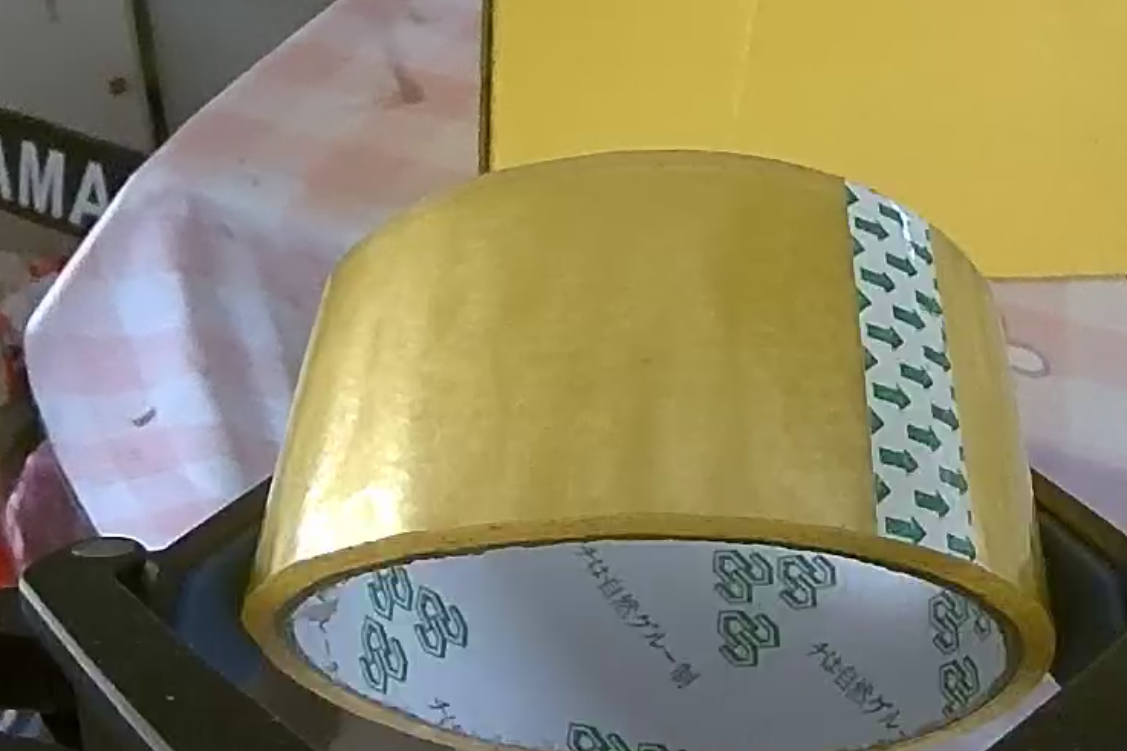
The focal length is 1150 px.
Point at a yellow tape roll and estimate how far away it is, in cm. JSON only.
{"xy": [653, 424], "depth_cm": 9.3}
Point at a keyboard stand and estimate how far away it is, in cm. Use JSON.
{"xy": [19, 156], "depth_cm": 99.6}
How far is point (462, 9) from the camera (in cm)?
45.1
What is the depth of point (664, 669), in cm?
13.9
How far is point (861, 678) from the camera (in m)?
0.13
